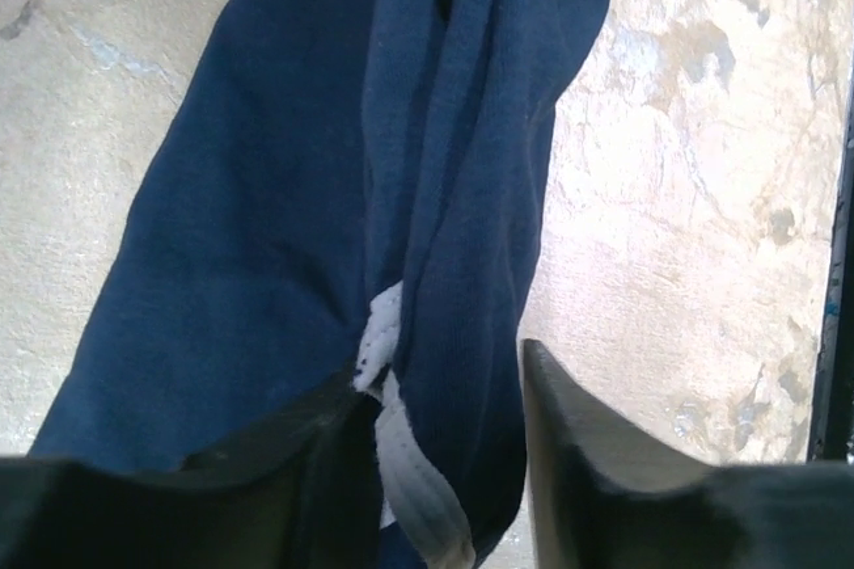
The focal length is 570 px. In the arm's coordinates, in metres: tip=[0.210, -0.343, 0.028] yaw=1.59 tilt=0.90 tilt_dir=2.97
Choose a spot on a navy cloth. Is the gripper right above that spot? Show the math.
Navy cloth: at (347, 175)
Going straight down, the gripper lands at: (460, 350)
Gap right in the picture: about -0.029 m
Gap up in the picture: about 0.046 m
Picture right, in the arm's axes = (cos(yaw), sin(yaw)) = (cos(1.59), sin(1.59)) = (-0.019, 1.000)
Picture up, in the arm's axes = (-sin(yaw), cos(yaw)) = (-1.000, -0.019)
Move = gap right * picture right + gap up * picture up = -0.029 * (-0.019, 1.000) + 0.046 * (-1.000, -0.019) = (-0.045, -0.030) m
Goal = tip + move = (0.210, -0.343) + (-0.045, -0.030) = (0.165, -0.373) m
Distance to move = sqrt((-0.045)^2 + (-0.030)^2) = 0.054 m
Lined up (within 0.02 m)? 0.054 >= 0.02, so no
